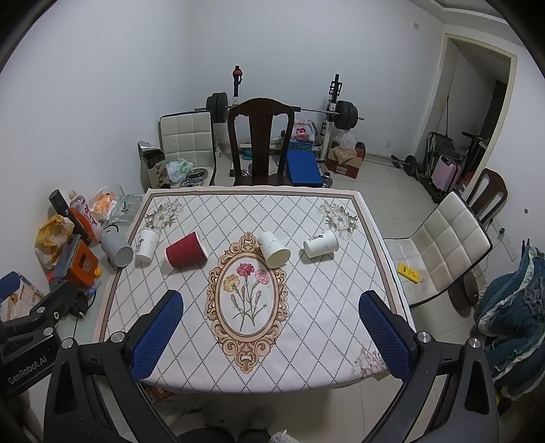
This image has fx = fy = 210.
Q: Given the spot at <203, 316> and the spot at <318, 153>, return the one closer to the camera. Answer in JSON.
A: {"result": "spot at <203, 316>"}
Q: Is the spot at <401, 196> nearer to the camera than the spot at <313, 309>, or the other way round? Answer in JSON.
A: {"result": "spot at <313, 309>"}
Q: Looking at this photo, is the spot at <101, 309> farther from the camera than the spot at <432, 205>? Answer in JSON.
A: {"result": false}
